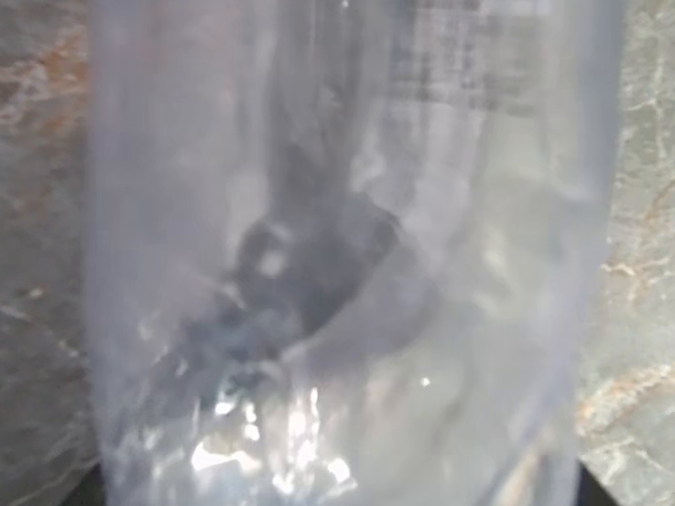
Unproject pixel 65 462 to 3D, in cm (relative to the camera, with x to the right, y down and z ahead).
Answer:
(-4.2, 2.9, 9.9)

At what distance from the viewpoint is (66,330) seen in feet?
0.305

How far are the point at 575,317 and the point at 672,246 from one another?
29 millimetres

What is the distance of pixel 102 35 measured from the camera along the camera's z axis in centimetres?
8.1

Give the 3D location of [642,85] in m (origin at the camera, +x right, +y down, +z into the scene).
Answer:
(0.061, -0.032, 0.121)

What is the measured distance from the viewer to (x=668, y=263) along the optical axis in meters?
0.139

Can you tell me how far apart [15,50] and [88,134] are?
0.014 meters

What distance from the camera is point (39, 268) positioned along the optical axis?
0.291ft

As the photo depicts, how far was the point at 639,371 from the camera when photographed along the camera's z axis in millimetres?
145

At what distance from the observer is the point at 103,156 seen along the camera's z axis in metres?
0.086

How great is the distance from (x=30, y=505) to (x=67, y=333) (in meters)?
0.026

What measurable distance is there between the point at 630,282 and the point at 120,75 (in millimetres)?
111

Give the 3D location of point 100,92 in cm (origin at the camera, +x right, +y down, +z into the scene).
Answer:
(-3.3, -2.1, 8.3)

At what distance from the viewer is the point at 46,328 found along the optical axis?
0.301ft

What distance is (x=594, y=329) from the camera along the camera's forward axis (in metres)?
0.136

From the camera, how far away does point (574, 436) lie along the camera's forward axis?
14.2 centimetres
